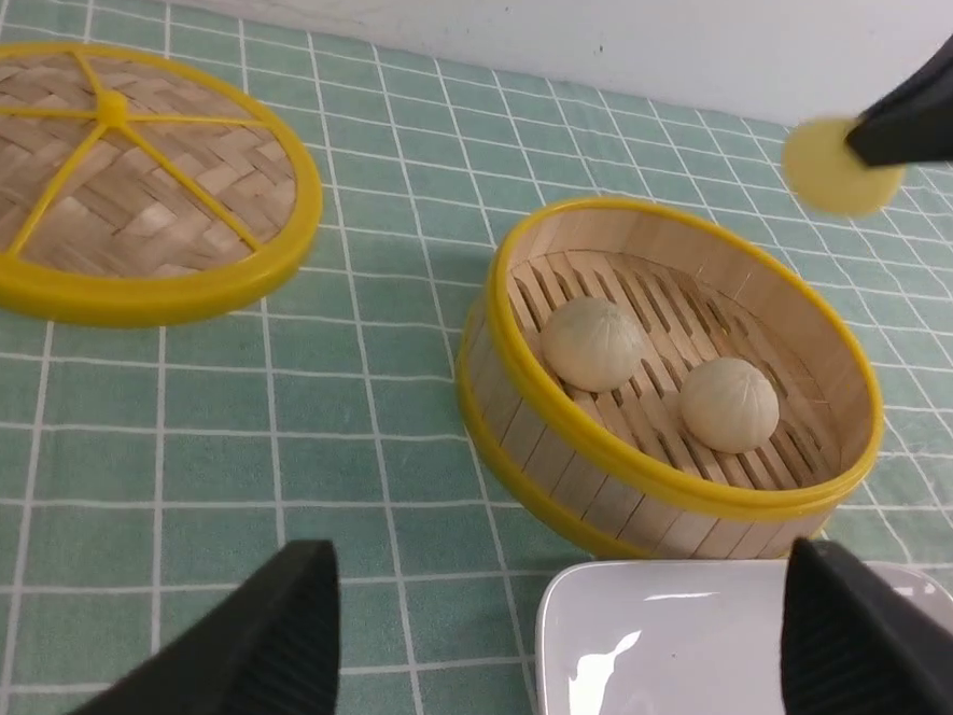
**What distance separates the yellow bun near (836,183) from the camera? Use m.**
approx. 0.470m

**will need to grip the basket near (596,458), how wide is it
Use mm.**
approx. 194mm

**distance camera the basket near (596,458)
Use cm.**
approx. 43.1cm

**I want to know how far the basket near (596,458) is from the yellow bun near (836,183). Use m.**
approx. 0.179m

